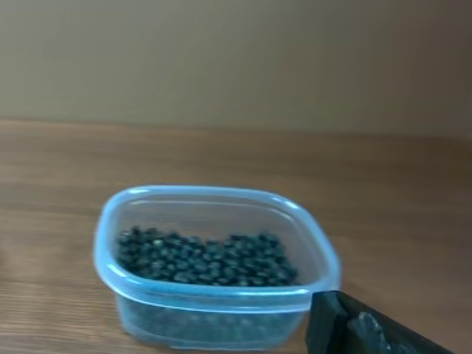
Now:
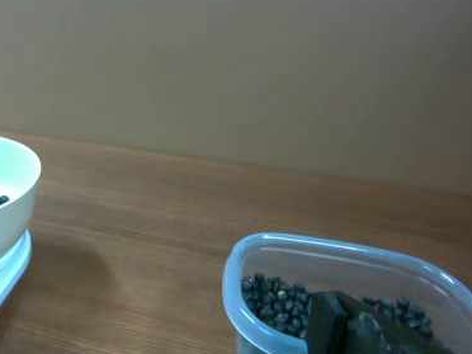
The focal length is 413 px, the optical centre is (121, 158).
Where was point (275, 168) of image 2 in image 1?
[164, 126]
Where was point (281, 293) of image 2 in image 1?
[157, 242]
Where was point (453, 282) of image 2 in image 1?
[296, 207]
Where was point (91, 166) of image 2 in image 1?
out of view
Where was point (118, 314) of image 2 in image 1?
[4, 286]
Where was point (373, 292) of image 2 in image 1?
[239, 229]
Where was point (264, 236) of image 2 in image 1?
[133, 191]
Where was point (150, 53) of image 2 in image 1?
[28, 20]
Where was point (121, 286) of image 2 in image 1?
[7, 258]
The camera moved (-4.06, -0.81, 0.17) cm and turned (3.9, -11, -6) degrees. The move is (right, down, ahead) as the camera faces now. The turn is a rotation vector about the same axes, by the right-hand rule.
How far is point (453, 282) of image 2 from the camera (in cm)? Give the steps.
In image 1: (296, 207)
Lens distortion: too large to triangulate
Depth by eye ~ 28.1 cm
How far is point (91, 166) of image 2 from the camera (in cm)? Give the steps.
In image 1: out of view, so can't triangulate
Depth by eye ~ 59.0 cm
